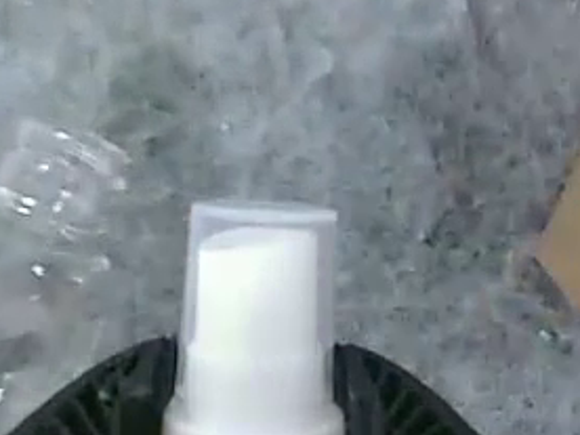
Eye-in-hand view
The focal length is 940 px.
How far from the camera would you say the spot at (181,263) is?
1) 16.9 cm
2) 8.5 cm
1
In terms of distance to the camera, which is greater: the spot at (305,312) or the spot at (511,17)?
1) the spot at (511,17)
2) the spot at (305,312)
1
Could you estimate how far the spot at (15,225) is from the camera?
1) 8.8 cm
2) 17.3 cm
2
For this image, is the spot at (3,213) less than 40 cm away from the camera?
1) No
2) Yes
2
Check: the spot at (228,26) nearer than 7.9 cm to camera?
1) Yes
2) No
2
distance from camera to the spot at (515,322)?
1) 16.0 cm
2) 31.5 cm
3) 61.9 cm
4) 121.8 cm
1
